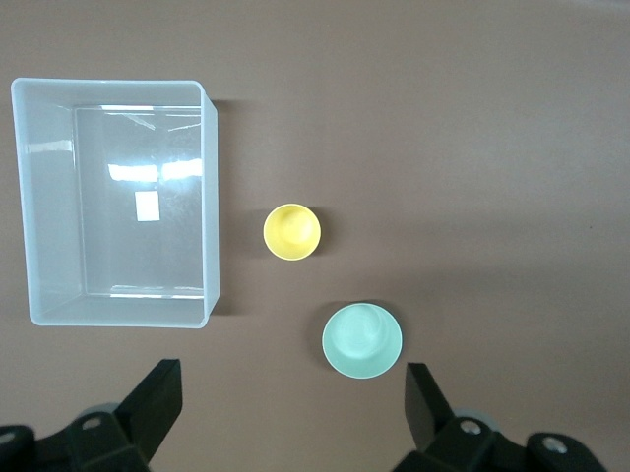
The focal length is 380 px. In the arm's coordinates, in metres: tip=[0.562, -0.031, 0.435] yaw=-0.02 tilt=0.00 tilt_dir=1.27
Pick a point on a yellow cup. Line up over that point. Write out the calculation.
Yellow cup: pixel (291, 231)
Going straight down, the gripper lands at: (311, 256)
Gap right in the image ≈ -0.030 m
Gap up in the image ≈ 0.040 m
Image right, in the arm's axes = (cos(yaw), sin(yaw)) = (cos(-0.02), sin(-0.02)) = (1.000, -0.020)
Image up, in the arm's axes = (-sin(yaw), cos(yaw)) = (0.020, 1.000)
Move = gap right × image right + gap up × image up = -0.030 × (1.000, -0.020) + 0.040 × (0.020, 1.000) = (-0.029, 0.041) m
Goal = tip + move = (0.562, -0.031) + (-0.029, 0.041) = (0.533, 0.010) m
Distance to move = √((-0.029)² + 0.041²) = 0.050 m
Lined up already (within 0.02 m)? 0.050 ≥ 0.02, so no
